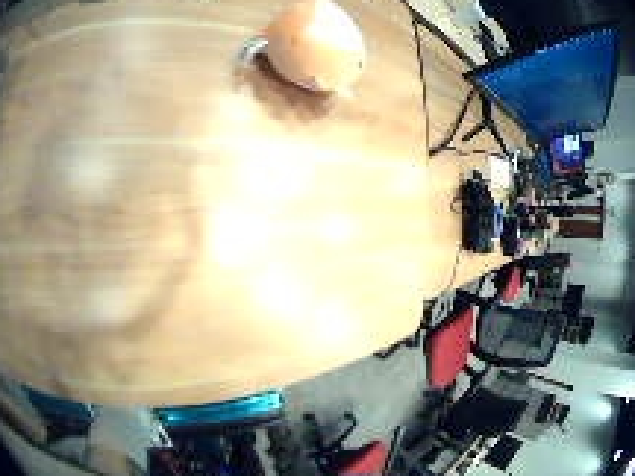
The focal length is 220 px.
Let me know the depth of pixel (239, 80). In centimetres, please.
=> 21.2 centimetres
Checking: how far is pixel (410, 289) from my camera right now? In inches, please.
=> 15.3 inches
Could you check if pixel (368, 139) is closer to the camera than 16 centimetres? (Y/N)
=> N
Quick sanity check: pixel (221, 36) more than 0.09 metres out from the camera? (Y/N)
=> Y
